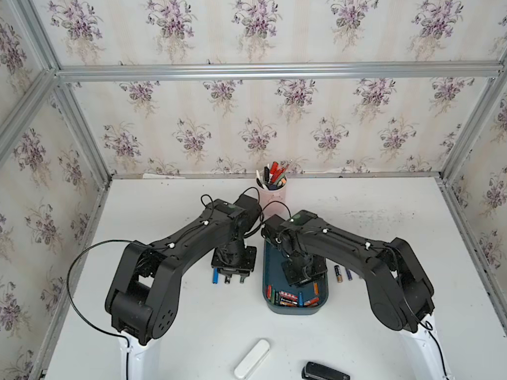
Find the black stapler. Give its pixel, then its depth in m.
(312, 371), 0.791 m
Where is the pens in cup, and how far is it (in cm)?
(273, 178), 109.1 cm
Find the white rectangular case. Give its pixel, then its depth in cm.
(244, 369), 79.6 cm
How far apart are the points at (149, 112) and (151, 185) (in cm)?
25.8
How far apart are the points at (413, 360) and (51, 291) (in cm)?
90.3
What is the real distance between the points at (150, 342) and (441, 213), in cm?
97.4
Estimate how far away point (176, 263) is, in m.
0.53
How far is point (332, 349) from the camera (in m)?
0.86
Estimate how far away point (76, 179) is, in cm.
110.4
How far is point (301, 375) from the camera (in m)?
0.82
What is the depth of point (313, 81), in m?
1.03
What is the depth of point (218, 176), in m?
1.26
